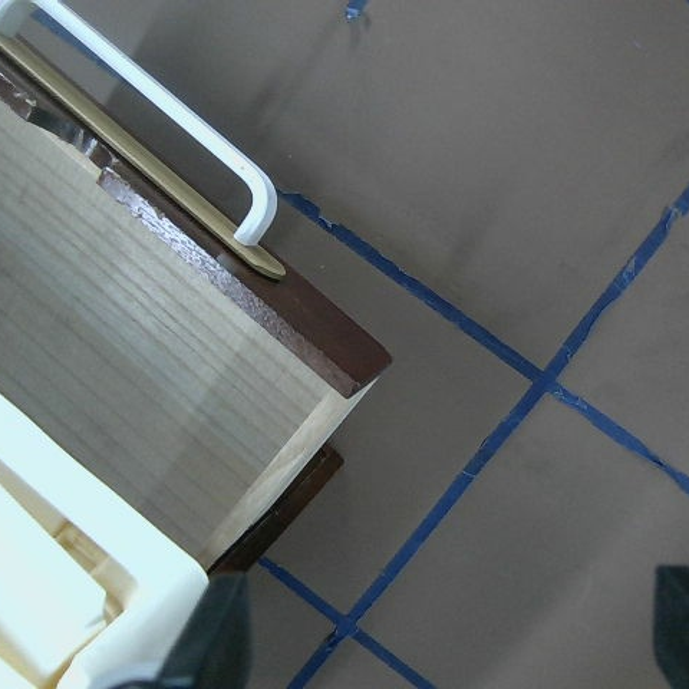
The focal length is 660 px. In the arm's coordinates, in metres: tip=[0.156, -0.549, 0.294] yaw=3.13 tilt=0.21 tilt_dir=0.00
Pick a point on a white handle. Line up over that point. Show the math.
White handle: pixel (266, 208)
Where the gripper would land: (507, 388)
Error right in the image: about -0.099 m
Error up in the image: about 0.108 m
Image right, in the arm's axes = (cos(yaw), sin(yaw)) = (cos(3.13), sin(3.13)) = (-1.000, 0.012)
Image up, in the arm's axes = (-sin(yaw), cos(yaw)) = (-0.012, -1.000)
Move = error right * image right + error up * image up = -0.099 * (-1.000, 0.012) + 0.108 * (-0.012, -1.000) = (0.098, -0.109) m
Goal = tip + move = (0.156, -0.549) + (0.098, -0.109) = (0.254, -0.658) m
Length of the move = sqrt(0.098^2 + (-0.109)^2) = 0.147 m
Lined up to begin with (within 0.02 m)? 0.147 >= 0.02, so no
